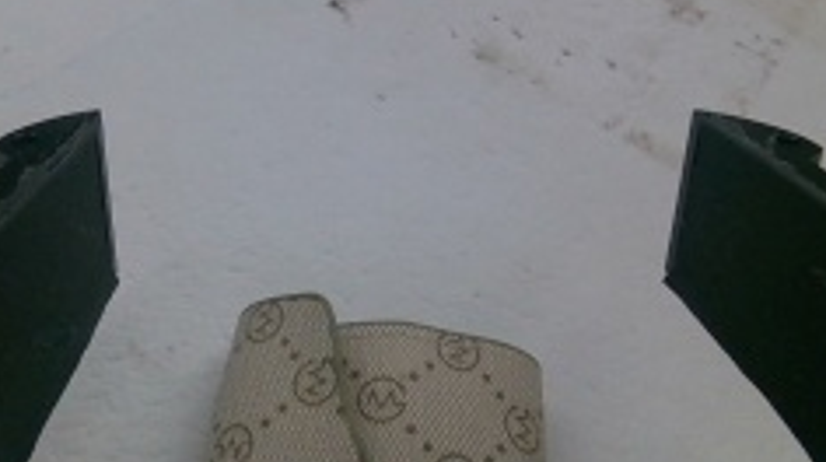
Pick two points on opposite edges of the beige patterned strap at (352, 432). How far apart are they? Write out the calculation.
Physical span ≈ 5.9 cm
Edge pixels: (215, 432), (540, 432)
Span in the image = 540 - 215 = 325 px
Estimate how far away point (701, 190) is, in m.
0.096
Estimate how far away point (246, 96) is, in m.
0.220
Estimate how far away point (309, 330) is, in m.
0.138
